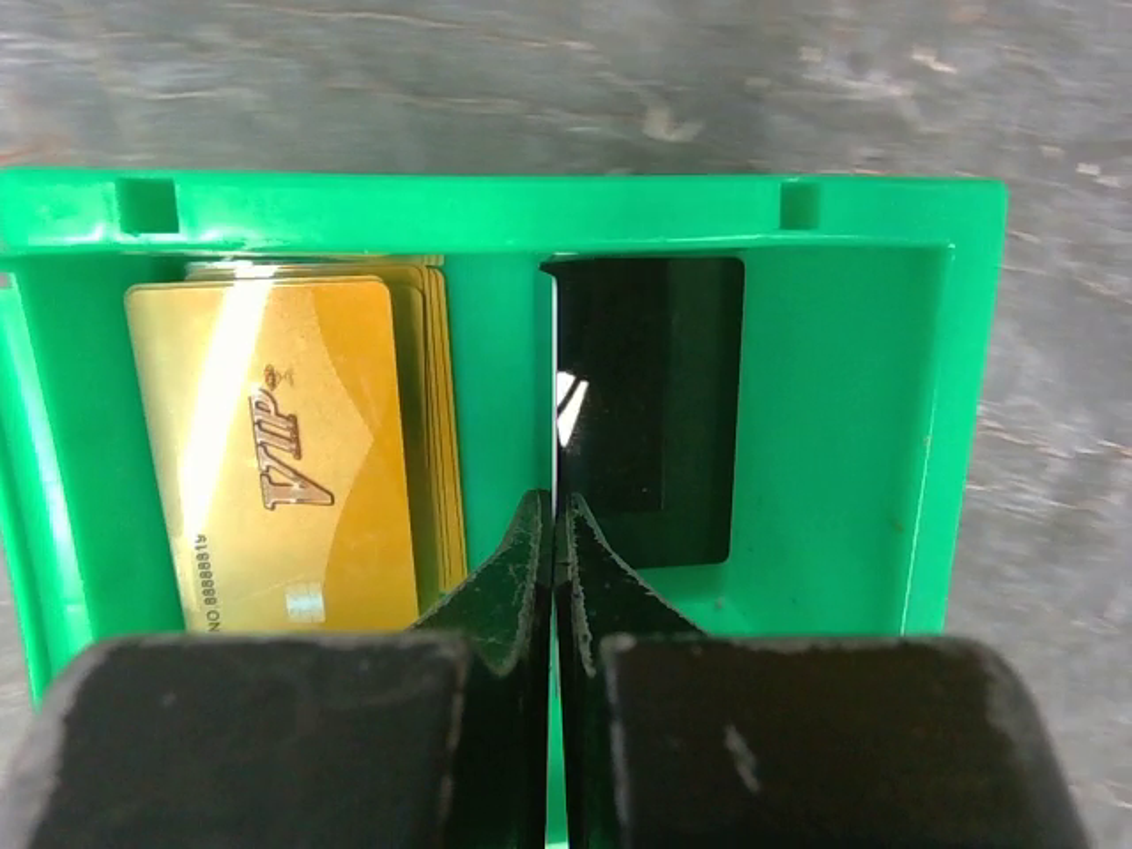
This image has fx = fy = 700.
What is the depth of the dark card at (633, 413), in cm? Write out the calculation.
Actual size: about 4.8 cm
Edges: (558, 413), (736, 413)
Size in pixels = 736 - 558 = 178 px
Depth = focal length * actual size / size in pixels = 700 * 4.8 / 178 = 18.9 cm
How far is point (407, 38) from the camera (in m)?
0.158
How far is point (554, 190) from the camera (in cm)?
10.0
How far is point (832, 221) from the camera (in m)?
0.109
